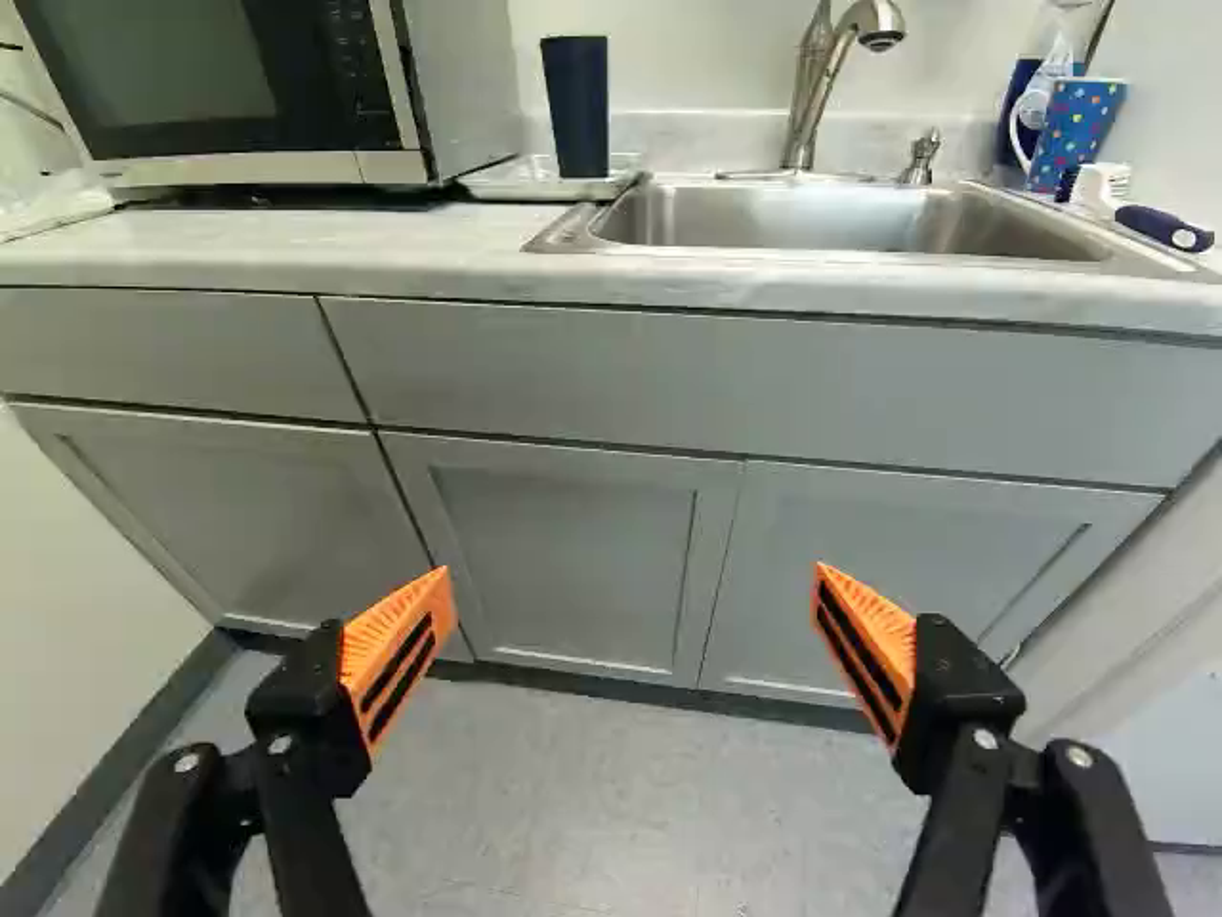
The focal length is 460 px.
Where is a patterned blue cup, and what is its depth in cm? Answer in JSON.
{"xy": [1083, 106], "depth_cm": 58.7}
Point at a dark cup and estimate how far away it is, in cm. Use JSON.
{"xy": [575, 58], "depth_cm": 55.8}
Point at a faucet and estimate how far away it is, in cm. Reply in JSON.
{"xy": [871, 23], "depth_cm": 62.4}
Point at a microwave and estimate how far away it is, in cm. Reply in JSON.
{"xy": [392, 94], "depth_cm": 49.7}
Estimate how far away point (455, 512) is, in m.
0.647
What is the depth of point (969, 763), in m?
0.099
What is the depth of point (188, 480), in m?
0.675
